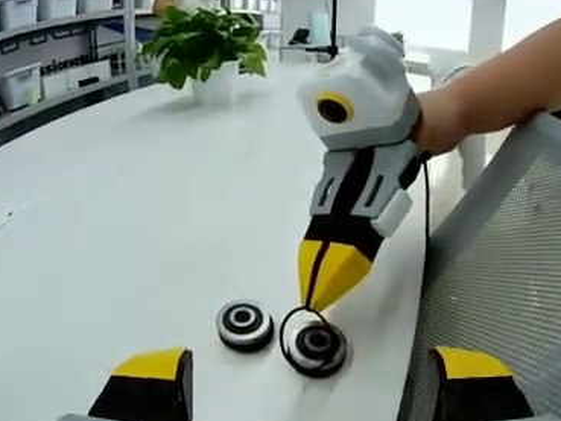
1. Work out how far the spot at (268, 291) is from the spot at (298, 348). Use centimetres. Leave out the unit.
8.0
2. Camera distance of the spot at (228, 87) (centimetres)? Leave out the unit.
87.2
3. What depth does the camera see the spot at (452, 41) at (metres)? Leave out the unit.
4.139
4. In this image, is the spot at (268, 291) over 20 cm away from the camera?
Yep.
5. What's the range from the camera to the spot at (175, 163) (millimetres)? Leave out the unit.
538
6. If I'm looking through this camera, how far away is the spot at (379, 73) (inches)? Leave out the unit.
7.8
